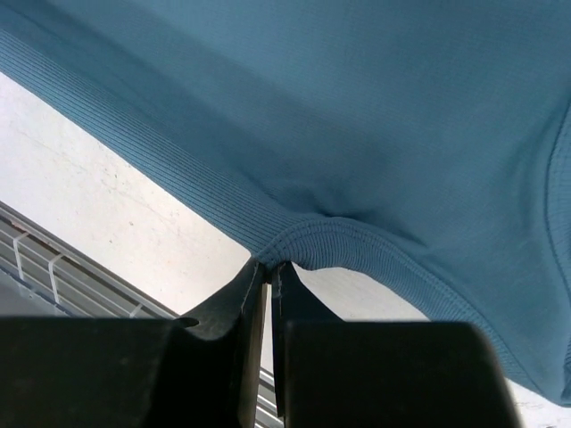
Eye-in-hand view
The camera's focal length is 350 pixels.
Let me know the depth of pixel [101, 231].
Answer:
286 mm
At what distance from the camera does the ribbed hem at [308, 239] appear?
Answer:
159 mm
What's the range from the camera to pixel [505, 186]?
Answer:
146 mm
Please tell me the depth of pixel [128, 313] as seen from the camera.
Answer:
337 mm
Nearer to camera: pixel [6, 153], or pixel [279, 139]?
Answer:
pixel [279, 139]
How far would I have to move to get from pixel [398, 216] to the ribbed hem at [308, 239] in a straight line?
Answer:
46 mm
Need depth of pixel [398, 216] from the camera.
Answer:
168 mm
